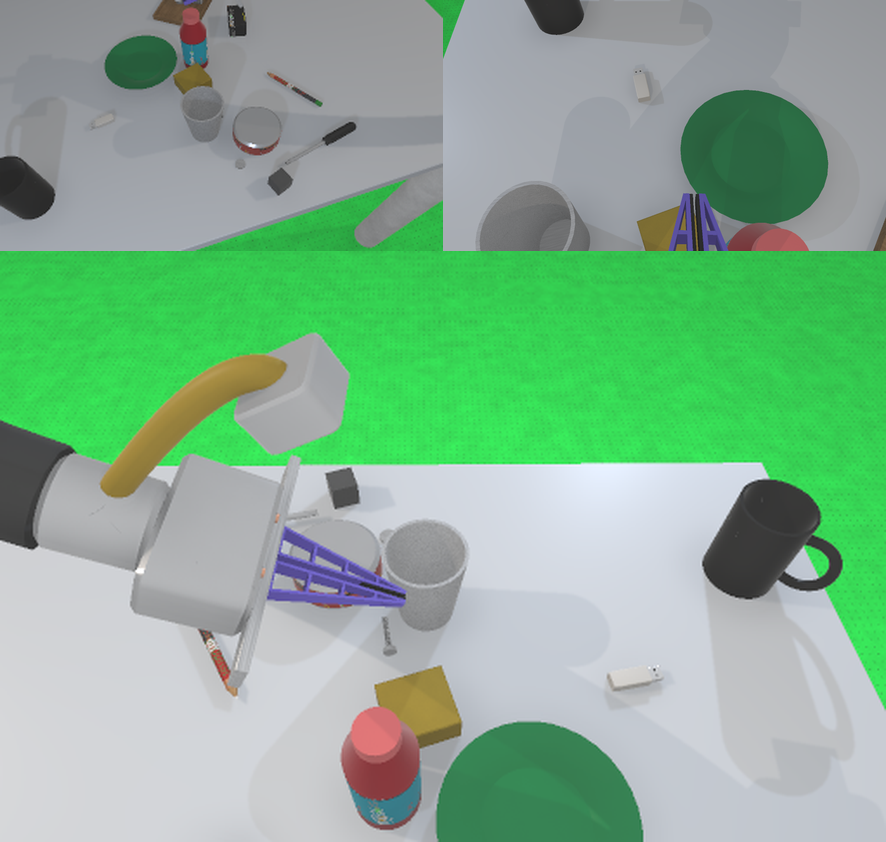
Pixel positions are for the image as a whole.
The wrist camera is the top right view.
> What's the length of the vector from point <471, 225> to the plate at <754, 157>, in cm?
approximately 29.6 centimetres
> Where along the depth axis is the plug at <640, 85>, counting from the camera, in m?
approximately 0.371 metres
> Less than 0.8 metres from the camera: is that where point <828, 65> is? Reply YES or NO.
YES
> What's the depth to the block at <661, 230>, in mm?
approximately 274 millimetres
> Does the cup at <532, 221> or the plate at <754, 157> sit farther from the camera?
the plate
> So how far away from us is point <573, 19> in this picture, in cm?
approximately 42.0 centimetres
